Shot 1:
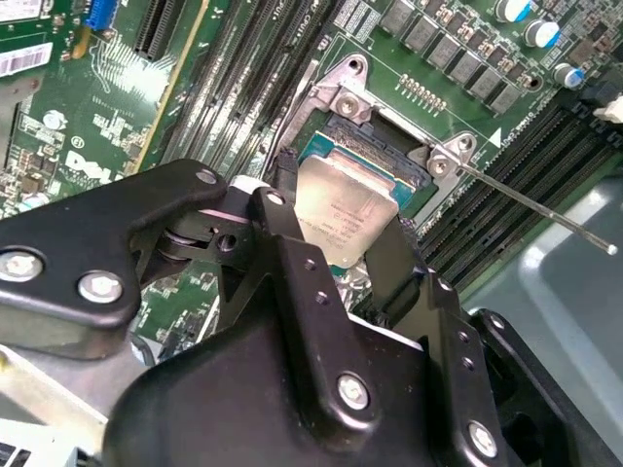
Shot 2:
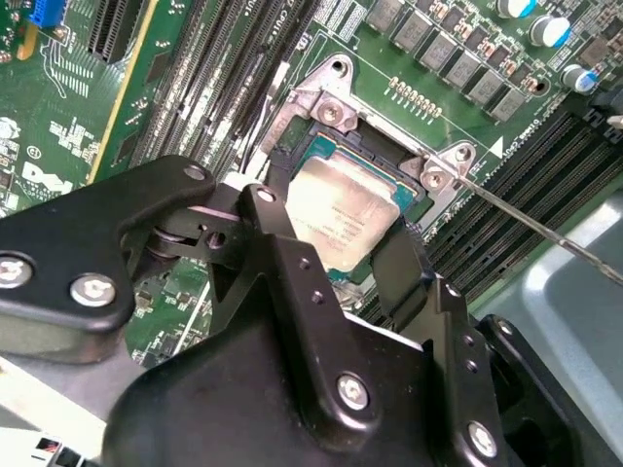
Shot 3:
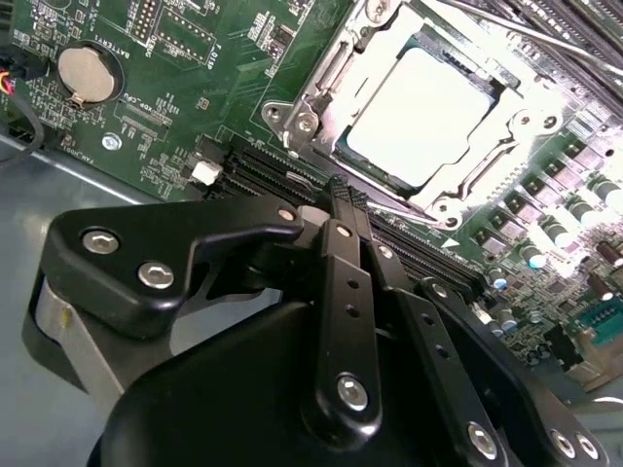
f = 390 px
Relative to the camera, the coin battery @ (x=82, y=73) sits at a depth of 140 millimetres.
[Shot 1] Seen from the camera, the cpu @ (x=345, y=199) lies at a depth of 145 millimetres.
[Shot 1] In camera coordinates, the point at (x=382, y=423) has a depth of 68 millimetres.
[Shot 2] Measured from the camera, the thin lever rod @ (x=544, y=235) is 105 millimetres away.
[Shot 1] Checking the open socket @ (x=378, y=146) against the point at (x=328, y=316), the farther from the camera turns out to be the open socket @ (x=378, y=146).
